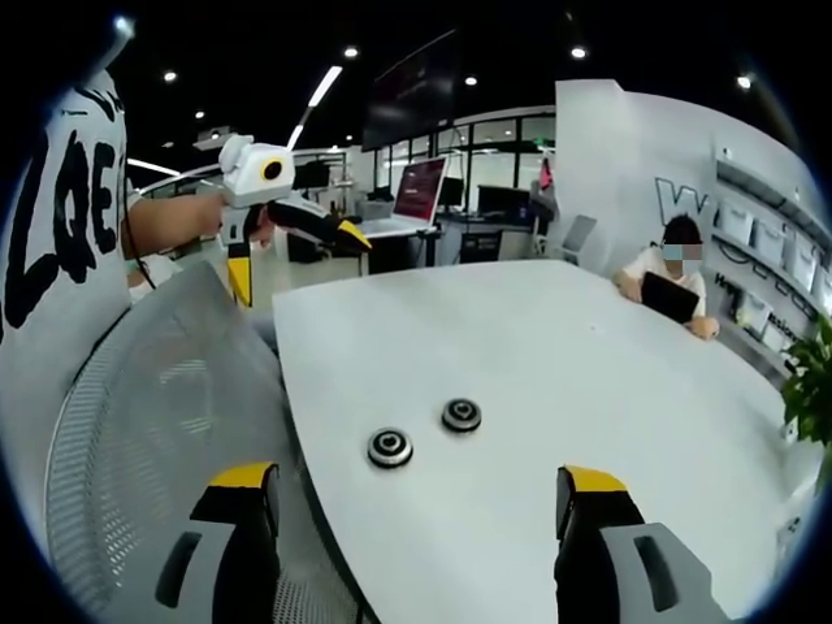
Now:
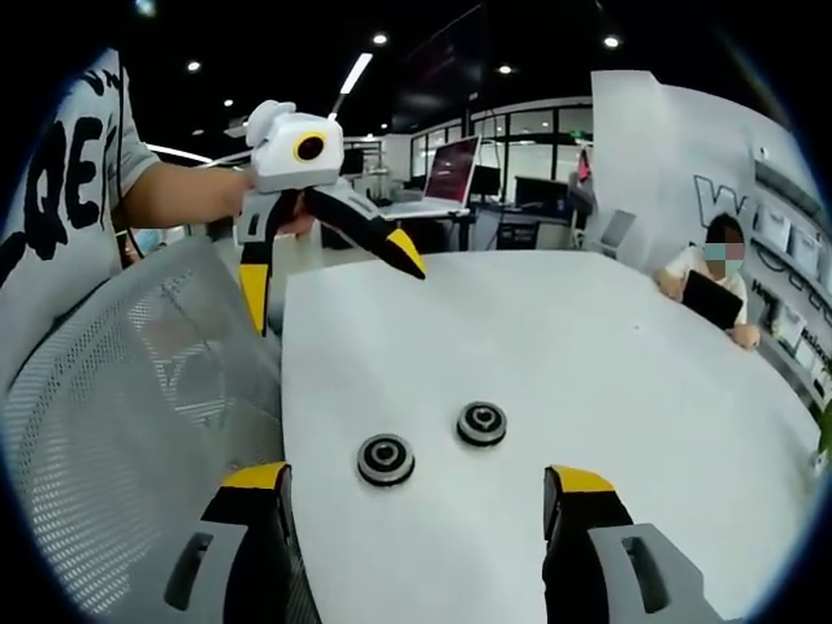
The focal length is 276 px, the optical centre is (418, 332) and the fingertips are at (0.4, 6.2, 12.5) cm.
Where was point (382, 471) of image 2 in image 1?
[388, 455]
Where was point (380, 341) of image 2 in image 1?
[362, 350]
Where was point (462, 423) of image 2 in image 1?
[446, 415]
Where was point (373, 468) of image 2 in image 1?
[381, 454]
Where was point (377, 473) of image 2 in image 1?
[384, 458]
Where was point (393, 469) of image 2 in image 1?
[397, 454]
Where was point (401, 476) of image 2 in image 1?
[403, 459]
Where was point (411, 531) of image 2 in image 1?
[417, 501]
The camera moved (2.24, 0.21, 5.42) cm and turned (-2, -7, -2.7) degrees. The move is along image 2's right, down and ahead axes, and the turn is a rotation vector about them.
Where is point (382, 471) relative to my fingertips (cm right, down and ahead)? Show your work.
Same point in image 1: (388, 455)
Lens distortion: small
Without the rotation = (388, 455) rotated by (2, 7, 2.7) degrees = (417, 442)
Parallax in x = 417 − 382 = 35 px
Pixels from centre = 417 − 418 = -1 px
Depth = (focal length × move right − pixels from centre × move ahead) / parallax = (276 × 2.24 − (-1) × 5.42) / 35 = (618.24 − (-5.42)) / 35 = 623.66 / 35 = 17.8 cm
Right of the camera ≈ -2.5 cm
Down from the camera ≈ 9.9 cm
From the fingertips = (right, down, depth) − fingertips = (-2.5, 9.9, 17.8) − (0.4, 6.2, 12.5) = (-2.9, 3.7, 5.3) cm
Between the fingers? no
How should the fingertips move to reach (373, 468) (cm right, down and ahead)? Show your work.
Same point in image 1: (381, 454)
Lens distortion: small
Without the rotation = (381, 454) rotated by (2, 7, 2.7) degrees = (410, 440)
Parallax in x = 410 − 373 = 37 px
Pixels from centre = 410 − 418 = -8 px
Depth = (focal length × move right − pixels from centre × move ahead) / parallax = (276 × 2.24 − (-8) × 5.42) / 37 = (618.24 − (-43.36)) / 37 = 661.6 / 37 = 17.9 cm
Right of the camera ≈ -3.2 cm
Down from the camera ≈ 9.8 cm
From the fingertips = (right, down, depth) − fingertips = (-3.2, 9.8, 17.9) − (0.4, 6.2, 12.5) = (-3.6, 3.6, 5.4) cm
Between the fingers? no
